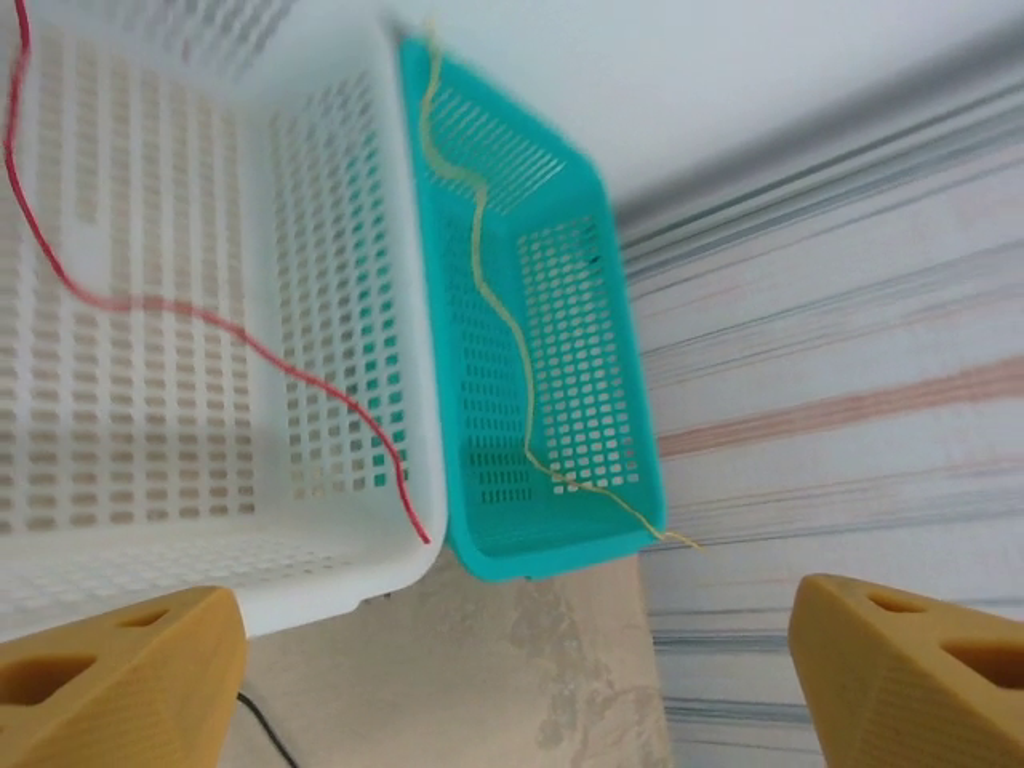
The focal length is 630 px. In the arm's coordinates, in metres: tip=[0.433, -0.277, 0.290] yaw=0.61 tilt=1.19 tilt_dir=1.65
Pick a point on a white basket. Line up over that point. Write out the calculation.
White basket: pixel (215, 151)
Going straight down, the gripper lands: left of the picture
Gap right in the picture: about 0.027 m
Gap up in the picture: about 0.283 m
Picture right, in the arm's axes = (cos(yaw), sin(yaw)) = (cos(0.61), sin(0.61)) = (0.820, 0.573)
Picture up, in the arm's axes = (-sin(yaw), cos(yaw)) = (-0.573, 0.820)
Move = gap right * picture right + gap up * picture up = 0.027 * (0.820, 0.573) + 0.283 * (-0.573, 0.820) = (-0.140, 0.248) m
Goal = tip + move = (0.433, -0.277) + (-0.140, 0.248) = (0.293, -0.029) m
Distance to move = sqrt((-0.140)^2 + 0.248^2) = 0.285 m
Lined up before moving (within 0.02 m)? 0.285 >= 0.02, so no
